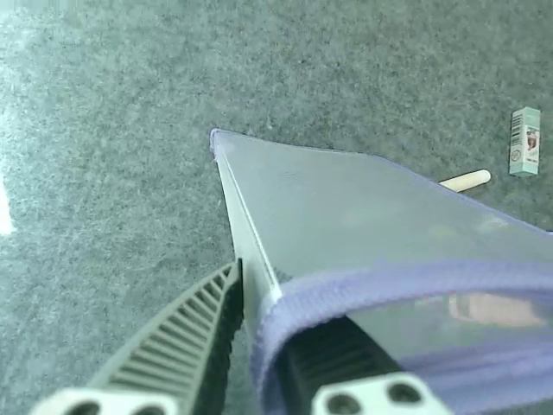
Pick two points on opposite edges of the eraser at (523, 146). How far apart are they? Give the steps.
True span ≈ 5.1 cm
Opposite edges: (523, 173), (525, 107)
Apparent span = √((525 - 523)² + (173 - 107)²) = 66 px
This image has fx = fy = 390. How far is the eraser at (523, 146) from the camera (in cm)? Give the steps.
Distance = focal length · true span / apparent span = 390 · 5.1 / 66 = 30.1 cm
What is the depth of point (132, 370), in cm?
8.3
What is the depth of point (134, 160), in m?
0.242
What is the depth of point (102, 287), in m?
0.244
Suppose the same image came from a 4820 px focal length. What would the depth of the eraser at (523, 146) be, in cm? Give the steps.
Distance = focal length · true span / apparent span = 4820 · 5.1 / 66 = 372.5 cm
